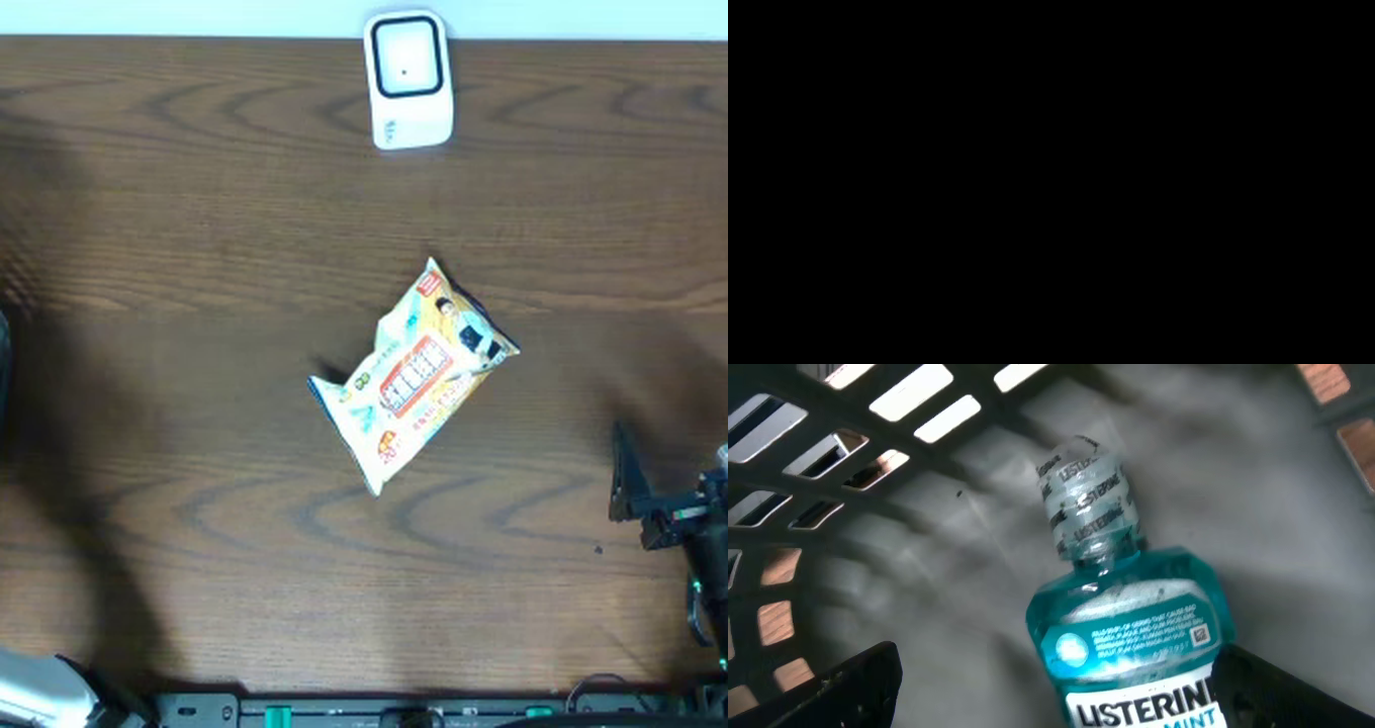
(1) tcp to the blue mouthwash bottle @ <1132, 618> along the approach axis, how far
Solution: 1.4cm
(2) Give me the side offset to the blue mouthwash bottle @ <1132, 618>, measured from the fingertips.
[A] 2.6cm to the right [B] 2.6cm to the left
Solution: [A]
